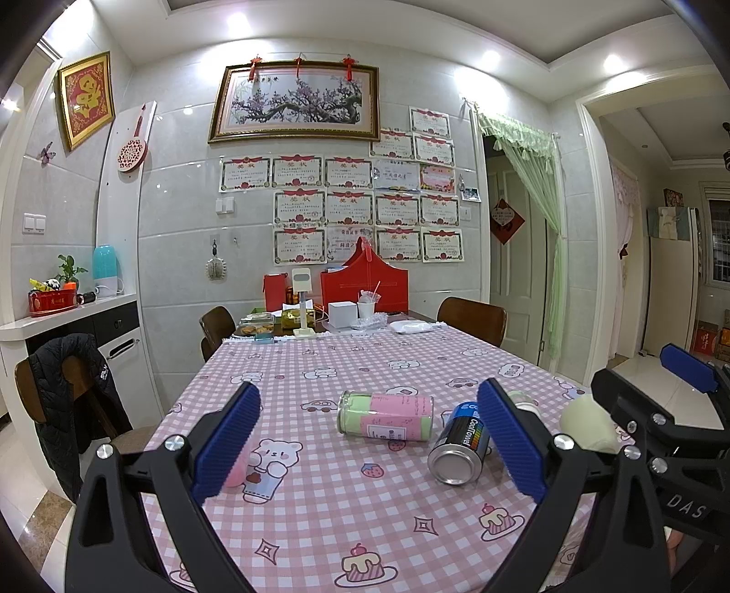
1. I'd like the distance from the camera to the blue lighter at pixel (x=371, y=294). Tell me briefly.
I can't answer that: there isn't a blue lighter in the photo.
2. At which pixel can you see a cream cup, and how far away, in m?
(x=589, y=424), 0.25 m
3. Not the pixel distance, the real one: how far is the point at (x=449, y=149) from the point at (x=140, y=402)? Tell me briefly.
Just about 2.34 m.
